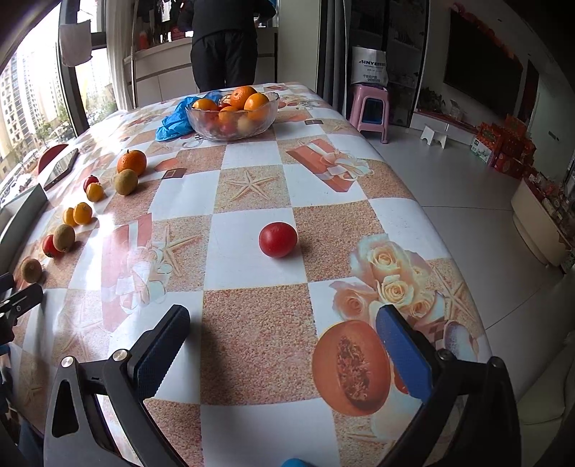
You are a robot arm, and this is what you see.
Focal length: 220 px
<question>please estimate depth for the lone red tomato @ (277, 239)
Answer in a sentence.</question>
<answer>From the lens, the lone red tomato @ (277, 239) is about 4.9 in away.</answer>
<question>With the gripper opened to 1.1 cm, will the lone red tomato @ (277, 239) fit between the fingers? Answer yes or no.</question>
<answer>no</answer>
